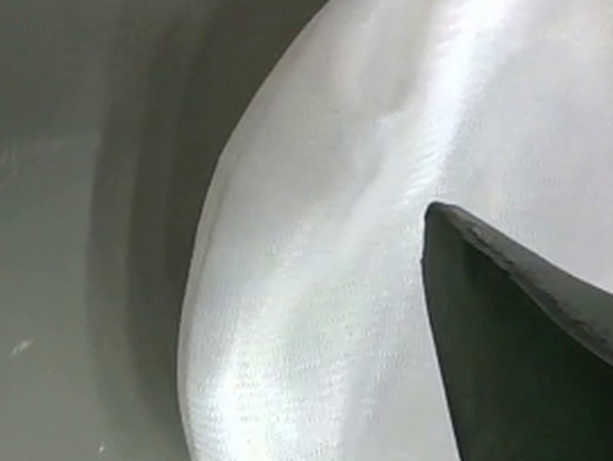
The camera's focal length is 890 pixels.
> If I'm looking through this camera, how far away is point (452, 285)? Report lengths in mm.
135 mm
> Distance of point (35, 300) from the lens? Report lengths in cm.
16.7 cm
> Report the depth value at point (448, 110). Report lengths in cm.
17.2 cm
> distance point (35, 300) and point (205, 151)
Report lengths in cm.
4.6 cm
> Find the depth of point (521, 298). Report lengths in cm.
10.9 cm
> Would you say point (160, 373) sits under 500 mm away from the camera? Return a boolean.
True
